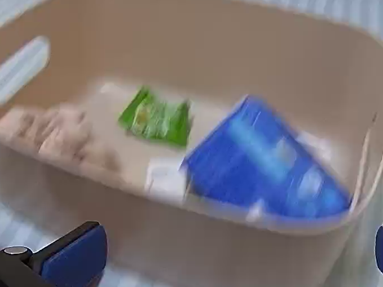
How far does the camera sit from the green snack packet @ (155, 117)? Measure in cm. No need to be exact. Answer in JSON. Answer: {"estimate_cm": 38}
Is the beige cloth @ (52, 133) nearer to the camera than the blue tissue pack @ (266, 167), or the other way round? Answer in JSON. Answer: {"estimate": "blue tissue pack"}
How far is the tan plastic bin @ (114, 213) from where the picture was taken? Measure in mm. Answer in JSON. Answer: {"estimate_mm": 208}
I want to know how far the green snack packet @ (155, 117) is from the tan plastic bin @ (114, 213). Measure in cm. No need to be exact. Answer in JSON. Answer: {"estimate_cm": 18}
